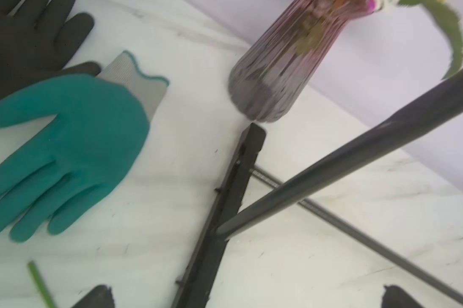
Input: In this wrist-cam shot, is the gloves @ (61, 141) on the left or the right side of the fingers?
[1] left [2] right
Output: 1
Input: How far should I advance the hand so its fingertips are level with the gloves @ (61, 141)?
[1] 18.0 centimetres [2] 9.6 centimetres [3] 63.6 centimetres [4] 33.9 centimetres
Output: 1
